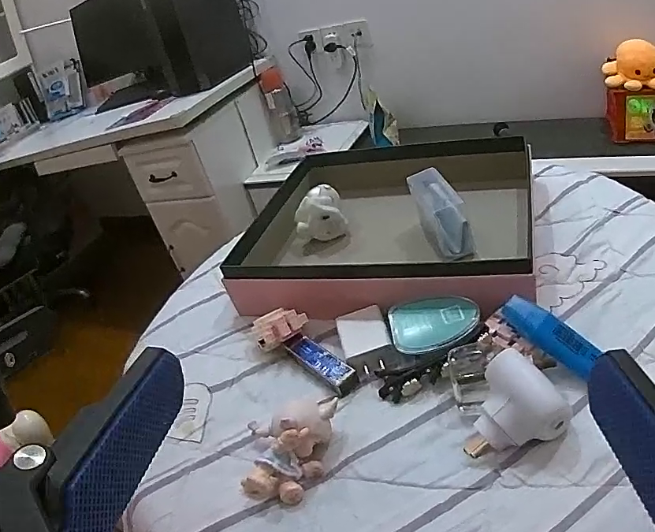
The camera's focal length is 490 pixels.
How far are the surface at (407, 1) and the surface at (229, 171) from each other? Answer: 0.760m
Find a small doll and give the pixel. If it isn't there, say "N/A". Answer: (292, 445)
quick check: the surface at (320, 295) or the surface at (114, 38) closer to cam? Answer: The surface at (320, 295)
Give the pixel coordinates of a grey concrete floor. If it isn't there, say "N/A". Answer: N/A
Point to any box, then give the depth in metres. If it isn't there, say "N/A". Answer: (377, 288), 0.399m
